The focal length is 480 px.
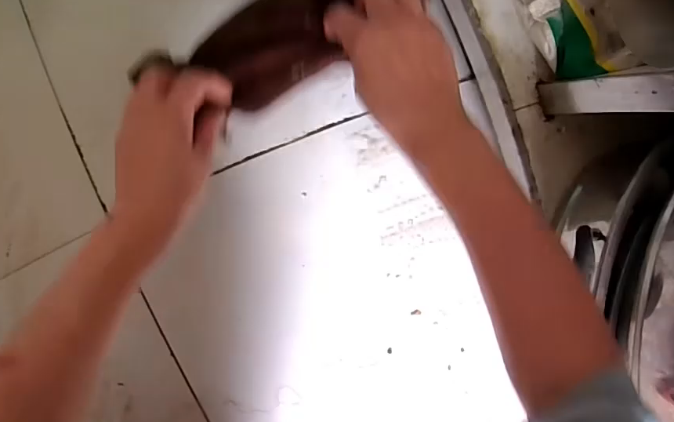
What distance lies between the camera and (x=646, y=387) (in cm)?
30.8

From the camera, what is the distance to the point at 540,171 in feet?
1.472

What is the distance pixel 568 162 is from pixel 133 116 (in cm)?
40.5

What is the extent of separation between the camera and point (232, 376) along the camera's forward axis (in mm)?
469

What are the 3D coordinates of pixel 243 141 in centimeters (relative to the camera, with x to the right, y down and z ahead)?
(-8.8, -6.8, 45.7)

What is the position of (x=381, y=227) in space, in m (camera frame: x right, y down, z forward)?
(0.045, 0.016, 0.497)

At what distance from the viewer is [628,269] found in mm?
369

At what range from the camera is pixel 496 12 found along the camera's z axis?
427mm

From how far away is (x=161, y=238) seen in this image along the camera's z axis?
28.5 cm

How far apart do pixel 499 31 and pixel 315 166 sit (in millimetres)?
229

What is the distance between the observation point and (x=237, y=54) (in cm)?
34.3

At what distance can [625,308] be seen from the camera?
365 millimetres

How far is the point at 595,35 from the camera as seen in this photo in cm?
37.7

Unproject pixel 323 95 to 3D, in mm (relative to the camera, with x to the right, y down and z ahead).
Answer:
(-11, -116, 475)
